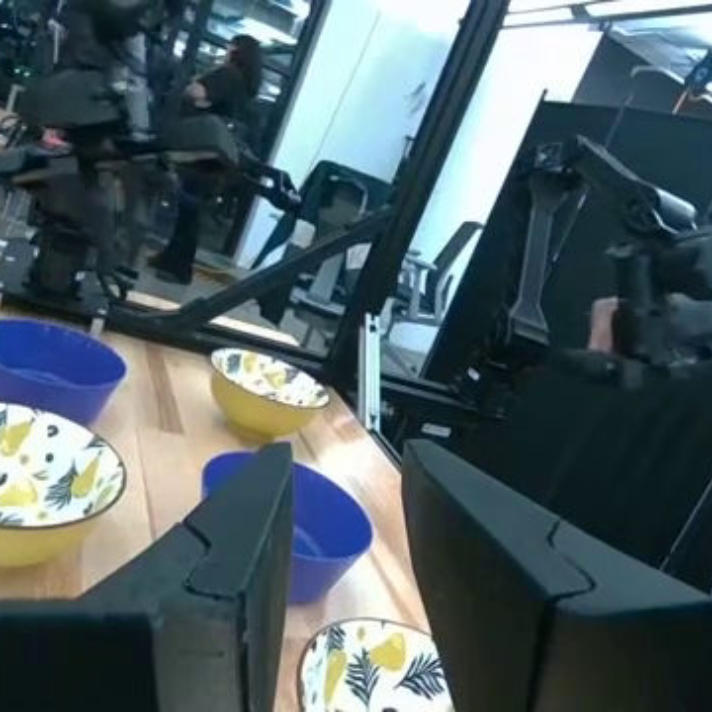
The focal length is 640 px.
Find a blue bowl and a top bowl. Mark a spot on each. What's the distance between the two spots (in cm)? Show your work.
Blue bowl: pixel (333, 523), depth ≈ 47.3 cm
Top bowl: pixel (262, 406), depth ≈ 58.1 cm
Gap across the image ≈ 9.8 cm
Depth gap = 58.1 − 47.3 = 10.8 cm
Distance = √(gap across the image² + depth gap²) = √(9.8² + 10.8²) = 14.6 cm
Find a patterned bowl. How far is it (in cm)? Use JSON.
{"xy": [6, 475], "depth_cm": 39.4}
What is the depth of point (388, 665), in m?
0.332
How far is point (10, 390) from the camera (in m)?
0.471
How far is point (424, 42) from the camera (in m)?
4.328
